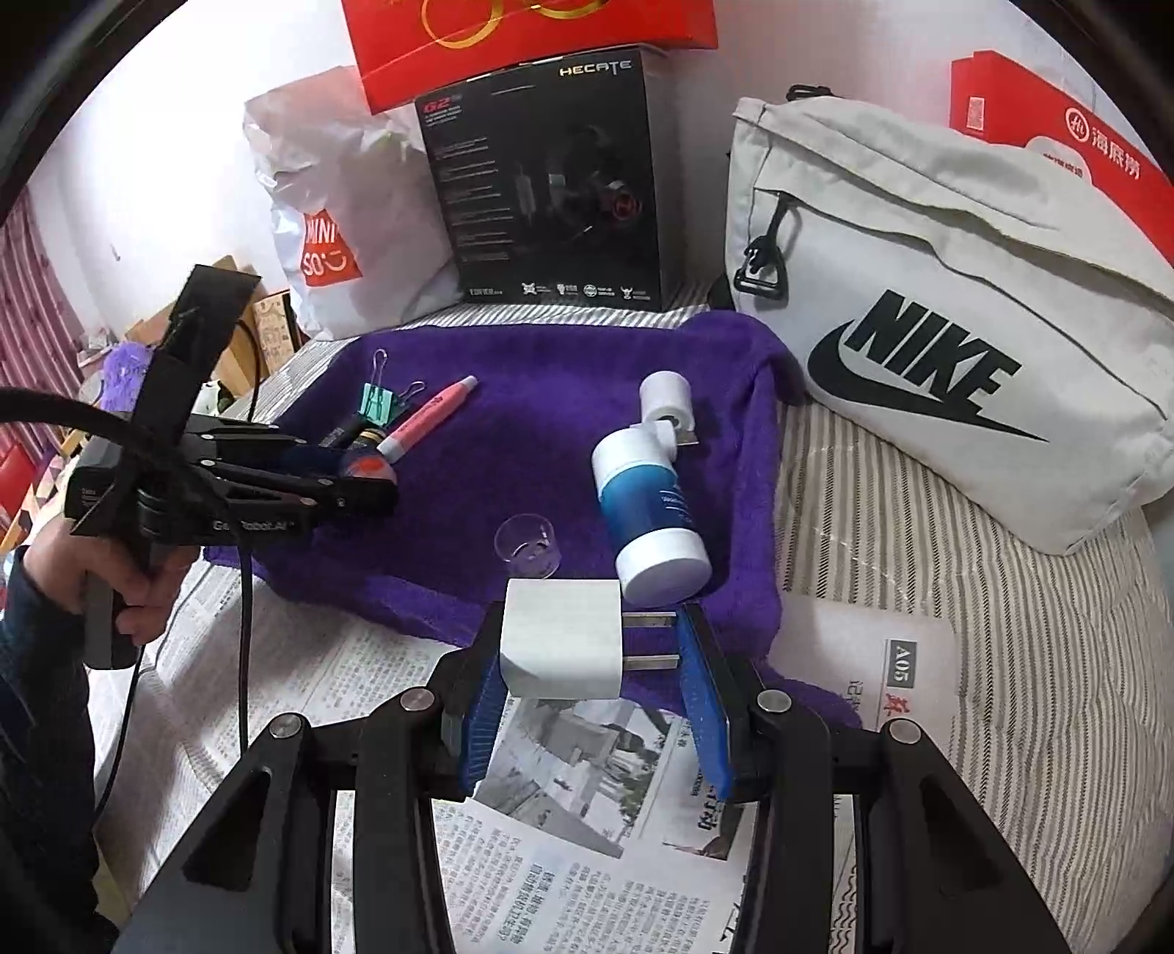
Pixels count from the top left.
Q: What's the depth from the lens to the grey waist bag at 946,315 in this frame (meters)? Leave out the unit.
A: 0.159
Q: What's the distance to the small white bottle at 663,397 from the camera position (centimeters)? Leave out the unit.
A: 23.4
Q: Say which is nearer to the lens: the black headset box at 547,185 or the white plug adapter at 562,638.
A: white plug adapter
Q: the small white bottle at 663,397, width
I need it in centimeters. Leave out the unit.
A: 2.7
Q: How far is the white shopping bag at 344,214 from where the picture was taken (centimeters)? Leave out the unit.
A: 29.3
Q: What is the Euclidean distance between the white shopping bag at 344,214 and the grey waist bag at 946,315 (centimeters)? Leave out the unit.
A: 44.6
